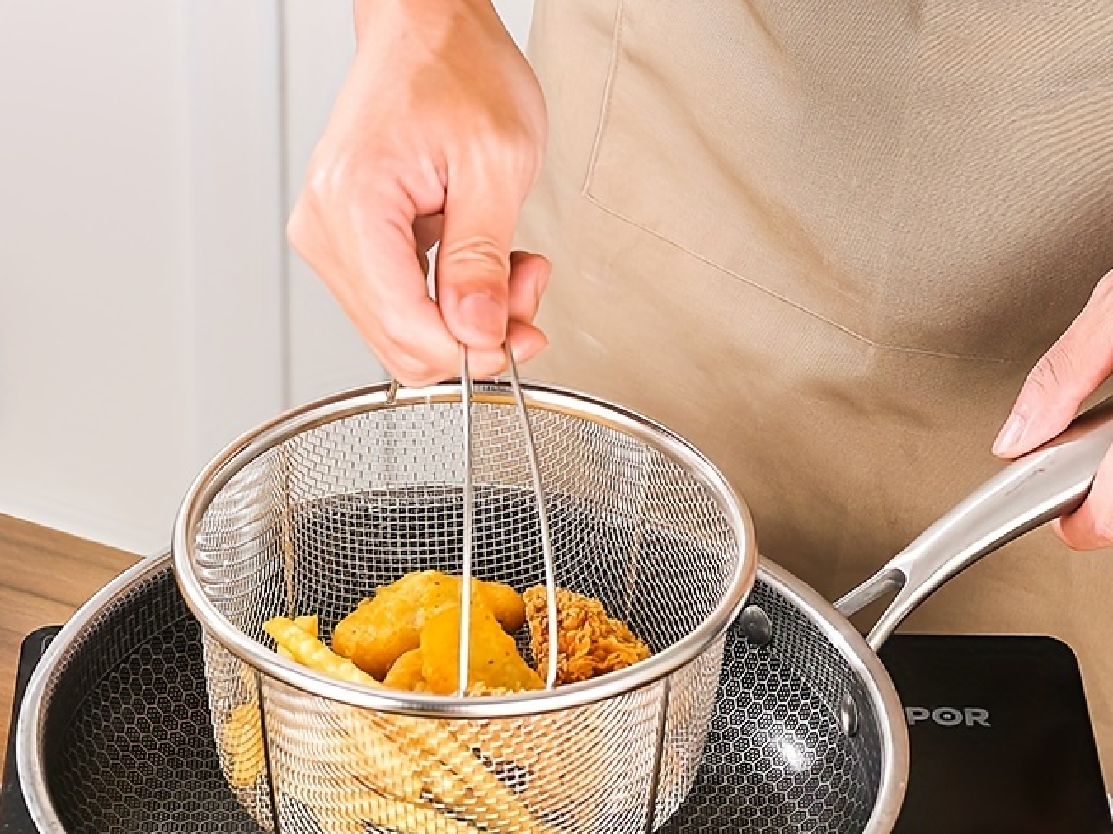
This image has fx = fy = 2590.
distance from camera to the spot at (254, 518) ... 0.949m.
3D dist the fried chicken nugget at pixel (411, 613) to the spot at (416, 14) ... 0.220m.
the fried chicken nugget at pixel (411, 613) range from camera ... 0.895m.
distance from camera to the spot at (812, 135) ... 1.077m.
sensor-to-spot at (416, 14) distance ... 0.936m.
